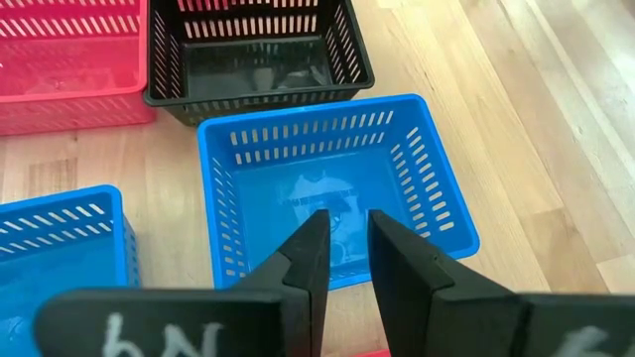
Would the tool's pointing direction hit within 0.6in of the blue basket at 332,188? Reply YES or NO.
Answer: NO
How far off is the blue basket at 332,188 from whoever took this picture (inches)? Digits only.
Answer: 9.8
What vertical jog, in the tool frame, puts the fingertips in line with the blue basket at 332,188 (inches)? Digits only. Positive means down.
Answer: 1.5
